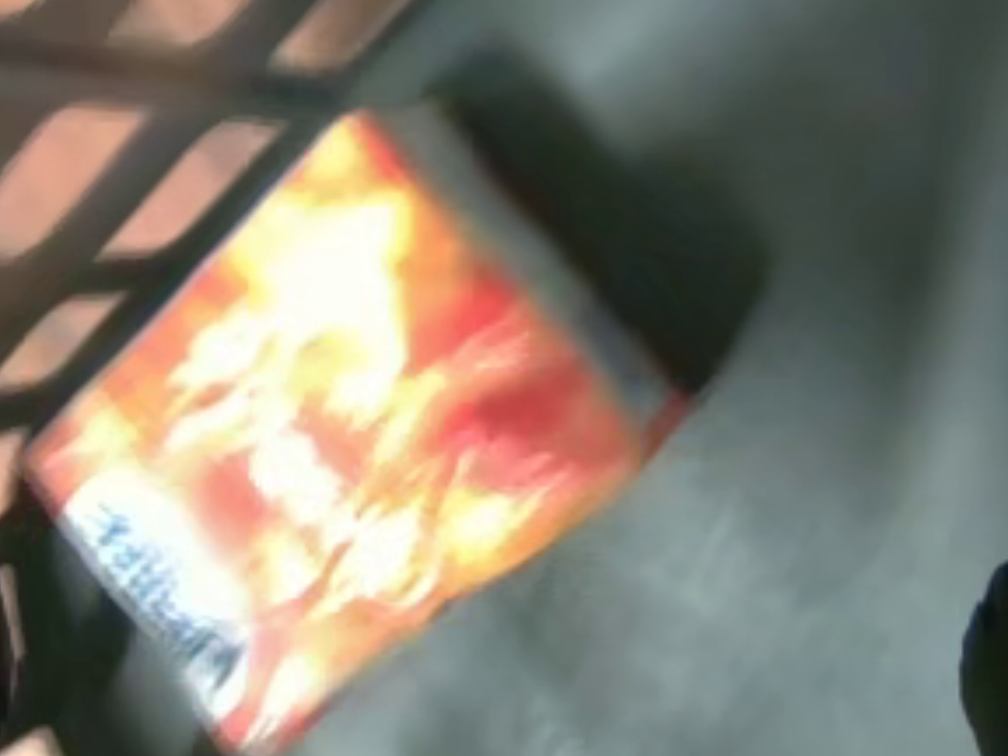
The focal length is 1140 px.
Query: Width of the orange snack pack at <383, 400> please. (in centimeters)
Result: roughly 4.9 cm
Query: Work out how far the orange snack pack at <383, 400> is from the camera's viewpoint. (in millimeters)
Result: roughly 130 mm
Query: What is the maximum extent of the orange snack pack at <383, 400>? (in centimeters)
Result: roughly 7.2 cm
